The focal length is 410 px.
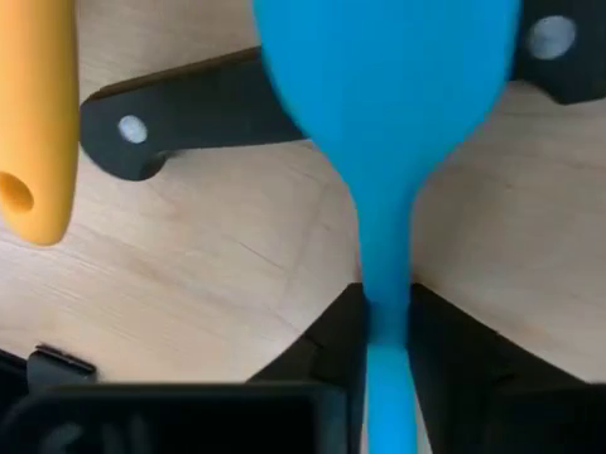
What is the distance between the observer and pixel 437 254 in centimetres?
8.2

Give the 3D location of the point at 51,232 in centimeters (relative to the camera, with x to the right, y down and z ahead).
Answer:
(-5.1, 0.1, 8.8)

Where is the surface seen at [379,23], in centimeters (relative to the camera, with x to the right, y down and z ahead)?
(1.2, -3.1, 6.2)

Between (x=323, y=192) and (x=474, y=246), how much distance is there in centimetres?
3.4

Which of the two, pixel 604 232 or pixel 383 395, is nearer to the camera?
pixel 604 232

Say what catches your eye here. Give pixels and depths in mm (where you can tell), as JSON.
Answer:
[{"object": "blue spoon", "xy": [388, 87], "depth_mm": 66}, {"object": "yellow handle", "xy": [25, 114]}]

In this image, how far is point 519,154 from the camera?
70 millimetres

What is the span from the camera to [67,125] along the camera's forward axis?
7.7 cm

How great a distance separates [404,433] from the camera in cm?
10.3

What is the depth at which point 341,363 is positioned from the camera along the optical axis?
0.06 meters

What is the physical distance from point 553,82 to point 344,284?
0.204ft

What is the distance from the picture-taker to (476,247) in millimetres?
80

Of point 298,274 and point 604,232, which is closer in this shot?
point 604,232

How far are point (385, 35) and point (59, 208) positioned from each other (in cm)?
7.0

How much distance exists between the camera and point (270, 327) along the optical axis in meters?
0.11

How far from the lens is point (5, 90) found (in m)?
0.07

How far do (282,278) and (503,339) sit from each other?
0.181 ft

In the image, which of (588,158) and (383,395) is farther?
(383,395)
